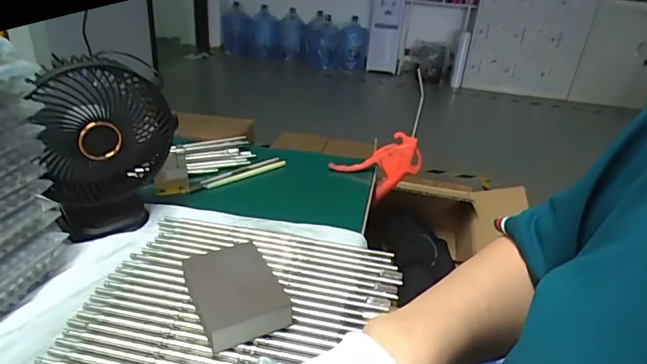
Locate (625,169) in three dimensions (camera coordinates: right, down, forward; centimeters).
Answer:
(16.5, -0.7, 24.7)

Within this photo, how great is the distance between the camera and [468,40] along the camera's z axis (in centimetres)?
243.6

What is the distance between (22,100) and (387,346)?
35.5cm

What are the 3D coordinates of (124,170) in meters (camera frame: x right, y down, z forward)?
(-0.258, -0.015, 0.584)

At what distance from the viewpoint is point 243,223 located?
1.712 feet

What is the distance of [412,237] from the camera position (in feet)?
2.799

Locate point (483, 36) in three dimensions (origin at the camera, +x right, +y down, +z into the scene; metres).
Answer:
(0.906, -0.820, 2.547)

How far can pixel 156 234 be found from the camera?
0.501 metres

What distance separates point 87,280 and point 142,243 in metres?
0.068

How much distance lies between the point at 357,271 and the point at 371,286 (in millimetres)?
23

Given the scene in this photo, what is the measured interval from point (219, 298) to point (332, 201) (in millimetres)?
345

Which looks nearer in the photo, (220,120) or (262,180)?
(262,180)

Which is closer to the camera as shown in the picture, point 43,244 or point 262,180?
point 43,244

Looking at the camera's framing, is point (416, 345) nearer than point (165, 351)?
Yes

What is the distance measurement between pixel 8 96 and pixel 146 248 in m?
0.191

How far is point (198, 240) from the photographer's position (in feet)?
1.603

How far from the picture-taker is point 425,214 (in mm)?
894

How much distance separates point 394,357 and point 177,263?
0.905 feet

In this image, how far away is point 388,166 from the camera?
24.71 inches

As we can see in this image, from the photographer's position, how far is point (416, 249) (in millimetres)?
853

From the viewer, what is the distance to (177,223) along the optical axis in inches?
20.45

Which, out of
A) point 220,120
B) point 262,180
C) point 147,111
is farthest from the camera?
point 220,120

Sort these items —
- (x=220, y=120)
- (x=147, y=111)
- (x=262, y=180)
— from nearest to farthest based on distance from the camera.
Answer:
(x=147, y=111) < (x=262, y=180) < (x=220, y=120)
